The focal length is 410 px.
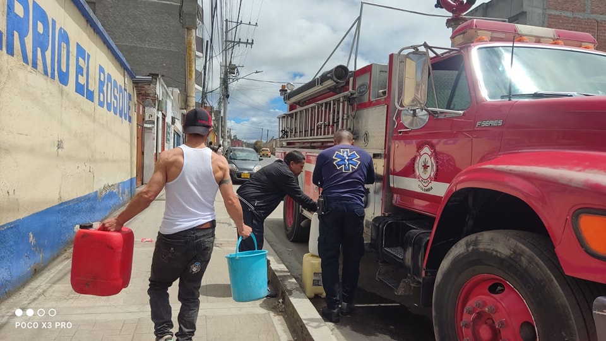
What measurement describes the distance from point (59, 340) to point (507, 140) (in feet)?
12.0

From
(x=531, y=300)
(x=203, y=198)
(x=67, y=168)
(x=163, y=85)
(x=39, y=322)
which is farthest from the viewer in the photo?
(x=163, y=85)

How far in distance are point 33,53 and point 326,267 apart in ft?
12.3

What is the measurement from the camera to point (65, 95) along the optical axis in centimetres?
533

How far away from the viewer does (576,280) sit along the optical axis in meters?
1.93

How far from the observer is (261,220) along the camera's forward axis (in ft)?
15.0

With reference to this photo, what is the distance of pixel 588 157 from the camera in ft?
6.88

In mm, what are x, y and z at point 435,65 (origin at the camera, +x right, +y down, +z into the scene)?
(1213, -959, 3762)

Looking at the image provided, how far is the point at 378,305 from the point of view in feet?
14.7

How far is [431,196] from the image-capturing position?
3502 millimetres

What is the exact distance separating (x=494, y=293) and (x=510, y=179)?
0.67 metres

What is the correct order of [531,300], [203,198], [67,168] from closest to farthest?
[531,300], [203,198], [67,168]

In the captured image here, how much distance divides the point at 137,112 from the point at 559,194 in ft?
38.3

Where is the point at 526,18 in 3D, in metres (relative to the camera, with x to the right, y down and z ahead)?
(5.54, -3.76, 10.16)

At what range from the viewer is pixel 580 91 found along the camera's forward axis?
3090 millimetres

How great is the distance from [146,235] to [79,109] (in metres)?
2.30

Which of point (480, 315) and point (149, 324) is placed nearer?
point (480, 315)

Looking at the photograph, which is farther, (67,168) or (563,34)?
(67,168)

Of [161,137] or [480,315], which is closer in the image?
[480,315]

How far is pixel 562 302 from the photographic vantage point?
1901 millimetres

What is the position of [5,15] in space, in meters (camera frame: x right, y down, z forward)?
(-2.64, -1.37, 3.64)

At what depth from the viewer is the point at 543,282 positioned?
199 centimetres

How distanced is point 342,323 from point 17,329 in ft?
9.05
